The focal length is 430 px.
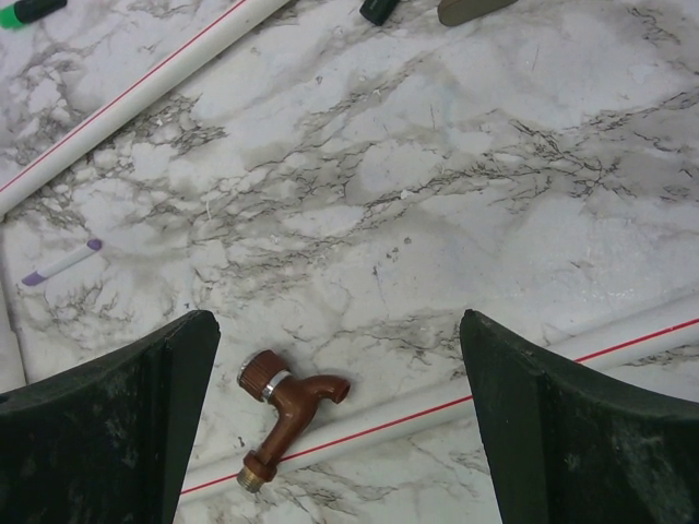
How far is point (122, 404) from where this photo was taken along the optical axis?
0.09 metres

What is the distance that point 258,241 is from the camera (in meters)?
0.39

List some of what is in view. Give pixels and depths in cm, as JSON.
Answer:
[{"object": "dark reddish-brown faucet", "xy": [286, 409], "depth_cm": 33.2}, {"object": "purple pen", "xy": [61, 263], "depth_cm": 47.8}]

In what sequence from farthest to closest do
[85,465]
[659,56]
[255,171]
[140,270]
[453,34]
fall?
[140,270] → [255,171] → [453,34] → [659,56] → [85,465]

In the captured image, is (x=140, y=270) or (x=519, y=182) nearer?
(x=519, y=182)

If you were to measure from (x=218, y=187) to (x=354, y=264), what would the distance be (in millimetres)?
160

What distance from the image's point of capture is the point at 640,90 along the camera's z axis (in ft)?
0.93

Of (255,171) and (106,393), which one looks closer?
(106,393)

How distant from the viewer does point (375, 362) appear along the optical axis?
33.9 centimetres

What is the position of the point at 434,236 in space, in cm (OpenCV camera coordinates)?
(6.2, -2.2, 32.8)

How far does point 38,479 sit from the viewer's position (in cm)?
6.6

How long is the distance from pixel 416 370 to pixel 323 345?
8.0 cm

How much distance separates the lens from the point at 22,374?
1.633ft

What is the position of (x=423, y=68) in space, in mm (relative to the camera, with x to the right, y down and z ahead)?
(56, -158, 341)

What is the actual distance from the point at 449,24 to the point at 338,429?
333mm

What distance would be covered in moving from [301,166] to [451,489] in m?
0.28

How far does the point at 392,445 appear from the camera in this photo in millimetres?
330

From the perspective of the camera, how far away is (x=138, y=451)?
0.10 metres
